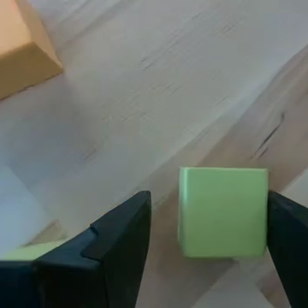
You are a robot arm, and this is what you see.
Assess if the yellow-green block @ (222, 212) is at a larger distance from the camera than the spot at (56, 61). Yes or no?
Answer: no
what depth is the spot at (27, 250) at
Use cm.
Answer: 12.1 cm
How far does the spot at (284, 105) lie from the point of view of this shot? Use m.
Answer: 0.120 m
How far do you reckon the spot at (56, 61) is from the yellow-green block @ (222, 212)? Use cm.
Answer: 9.0 cm
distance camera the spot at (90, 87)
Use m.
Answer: 0.124 m
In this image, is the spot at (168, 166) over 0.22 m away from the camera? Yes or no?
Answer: no
